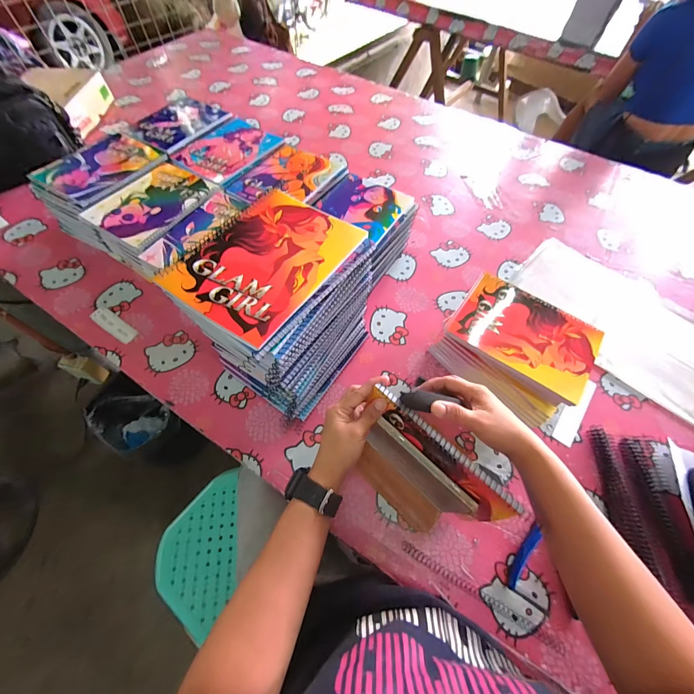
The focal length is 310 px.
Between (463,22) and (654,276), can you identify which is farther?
(463,22)

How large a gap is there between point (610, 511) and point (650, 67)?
1623mm

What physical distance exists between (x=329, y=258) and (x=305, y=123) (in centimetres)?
83.1

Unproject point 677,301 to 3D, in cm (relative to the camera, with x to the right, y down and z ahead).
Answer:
(69.6, -9.6, 64.2)

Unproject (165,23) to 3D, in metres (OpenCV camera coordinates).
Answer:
(-0.722, -1.285, 1.213)

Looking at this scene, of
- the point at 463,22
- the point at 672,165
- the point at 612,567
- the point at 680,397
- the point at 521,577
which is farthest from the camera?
the point at 463,22

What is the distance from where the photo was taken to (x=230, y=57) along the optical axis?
3.799 ft

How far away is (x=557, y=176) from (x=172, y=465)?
1.782m

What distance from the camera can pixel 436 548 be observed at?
0.418 metres

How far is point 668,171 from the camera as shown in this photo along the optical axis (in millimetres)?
1185

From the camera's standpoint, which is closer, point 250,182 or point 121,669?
point 250,182

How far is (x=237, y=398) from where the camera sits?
0.513m

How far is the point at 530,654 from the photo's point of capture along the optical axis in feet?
1.208

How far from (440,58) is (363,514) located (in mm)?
2448

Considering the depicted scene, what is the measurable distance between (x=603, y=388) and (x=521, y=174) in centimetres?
63.1

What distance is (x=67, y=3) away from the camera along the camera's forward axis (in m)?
0.981

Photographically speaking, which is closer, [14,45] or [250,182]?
[250,182]

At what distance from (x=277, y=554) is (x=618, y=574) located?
30.3 cm

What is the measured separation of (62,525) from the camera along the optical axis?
112.8 centimetres

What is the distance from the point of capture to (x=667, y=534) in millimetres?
426

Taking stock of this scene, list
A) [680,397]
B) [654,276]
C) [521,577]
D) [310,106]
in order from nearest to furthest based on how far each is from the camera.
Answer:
[521,577] → [680,397] → [654,276] → [310,106]

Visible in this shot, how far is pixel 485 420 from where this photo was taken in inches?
12.78

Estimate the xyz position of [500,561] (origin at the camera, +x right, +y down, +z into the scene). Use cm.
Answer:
(20.7, 28.9, 41.1)
